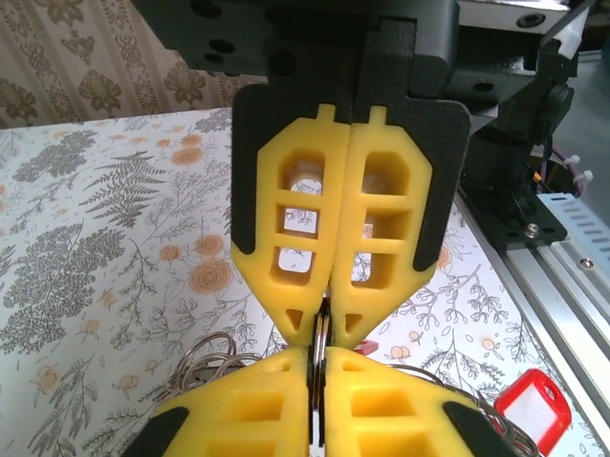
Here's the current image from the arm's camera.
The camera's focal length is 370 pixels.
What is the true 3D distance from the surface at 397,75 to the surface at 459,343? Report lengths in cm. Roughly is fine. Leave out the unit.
25
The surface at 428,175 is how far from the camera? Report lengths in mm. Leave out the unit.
84
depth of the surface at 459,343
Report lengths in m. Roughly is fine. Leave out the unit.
0.28
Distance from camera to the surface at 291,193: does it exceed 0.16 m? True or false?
False.
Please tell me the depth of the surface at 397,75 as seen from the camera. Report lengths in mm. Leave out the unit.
78
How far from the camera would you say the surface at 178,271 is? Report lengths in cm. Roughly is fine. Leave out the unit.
35
